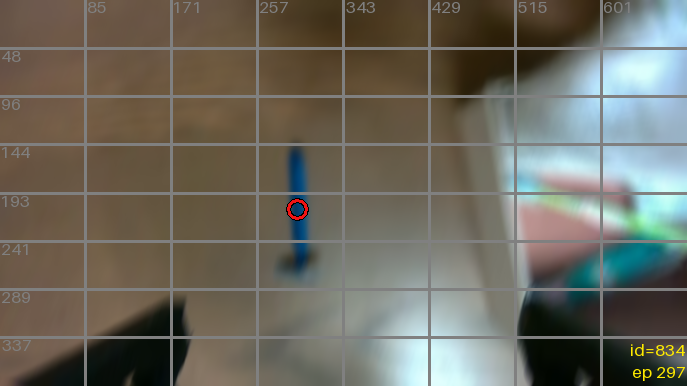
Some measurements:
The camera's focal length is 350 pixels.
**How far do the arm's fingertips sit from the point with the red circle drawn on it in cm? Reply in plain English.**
Distance is 22.6 centimeters.

